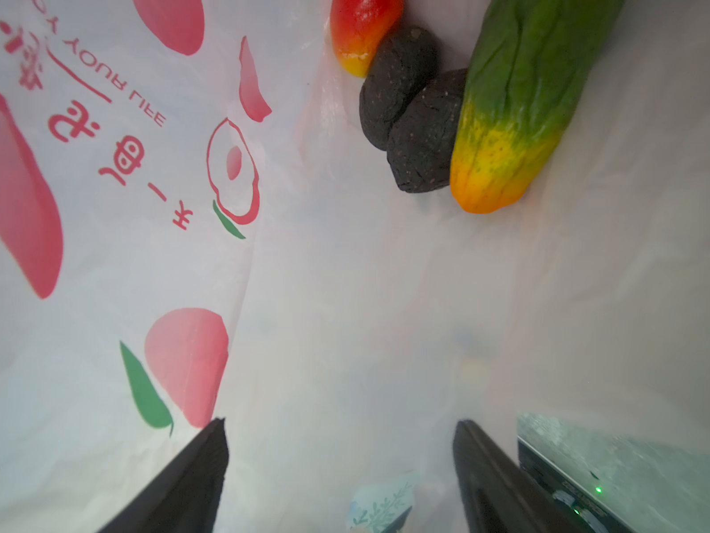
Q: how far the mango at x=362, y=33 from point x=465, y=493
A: The actual distance between the mango at x=362, y=33 and point x=465, y=493 is close to 24.7 centimeters.
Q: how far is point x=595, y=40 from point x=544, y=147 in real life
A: The estimated distance from point x=595, y=40 to point x=544, y=147 is 4.1 centimeters.
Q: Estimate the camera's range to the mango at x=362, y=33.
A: The mango at x=362, y=33 is at a depth of 20.9 centimeters.
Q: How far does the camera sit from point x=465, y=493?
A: Point x=465, y=493 lies at roughly 8.9 centimeters from the camera.
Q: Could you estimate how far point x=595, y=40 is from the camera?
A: Judging by eye, point x=595, y=40 is 11.9 centimeters from the camera.
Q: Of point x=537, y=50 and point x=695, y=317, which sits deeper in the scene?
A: Seen from the camera, of point x=537, y=50 and point x=695, y=317 the further one is point x=695, y=317.
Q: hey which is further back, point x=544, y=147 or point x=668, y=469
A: Of point x=544, y=147 and point x=668, y=469, the more distant from the viewpoint is point x=668, y=469.
